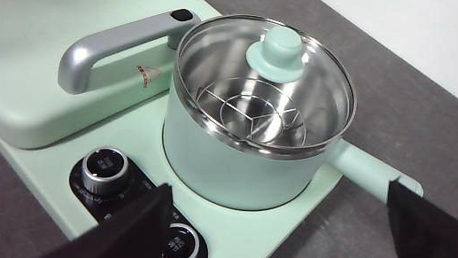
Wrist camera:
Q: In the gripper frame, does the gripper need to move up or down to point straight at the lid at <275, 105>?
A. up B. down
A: B
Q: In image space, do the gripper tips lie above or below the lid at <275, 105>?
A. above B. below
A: B
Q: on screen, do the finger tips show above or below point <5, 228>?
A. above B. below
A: A
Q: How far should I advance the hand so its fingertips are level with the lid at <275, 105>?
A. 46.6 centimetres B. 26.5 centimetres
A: B
